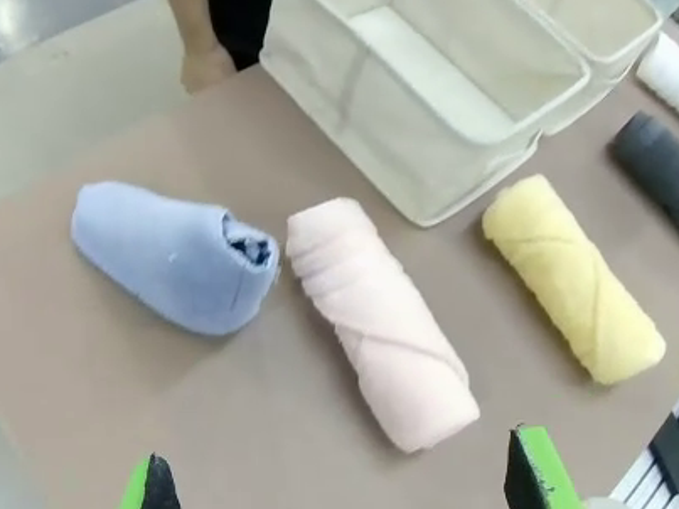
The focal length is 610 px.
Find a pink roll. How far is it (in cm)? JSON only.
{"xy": [415, 378], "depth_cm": 46.2}
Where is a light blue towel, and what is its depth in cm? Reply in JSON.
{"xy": [194, 263], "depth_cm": 39.5}
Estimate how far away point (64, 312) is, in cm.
51.6
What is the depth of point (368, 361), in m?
0.478
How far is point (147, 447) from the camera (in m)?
0.482
